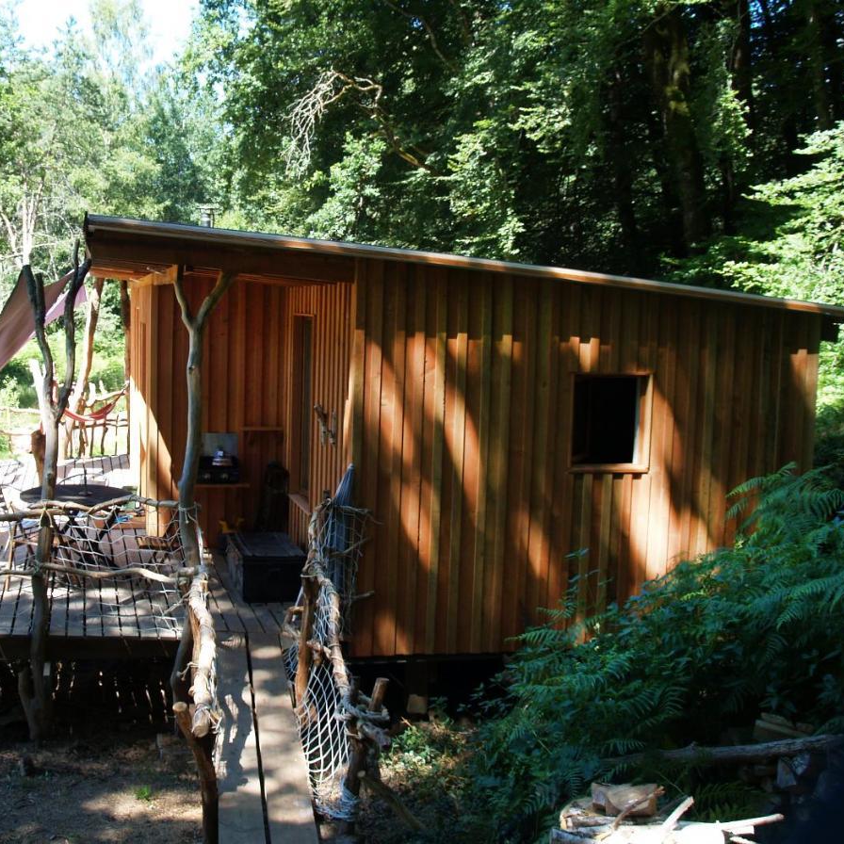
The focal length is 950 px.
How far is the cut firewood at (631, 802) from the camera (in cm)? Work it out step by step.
Edges: (590, 793), (663, 794)
Actual span ≈ 30.8 cm
Span in the image = √((663 − 590)² + (794 − 793)²) = 73 px
Depth = focal length × actual span / span in the image = 950 × 30.8 / 73 = 400.8 cm
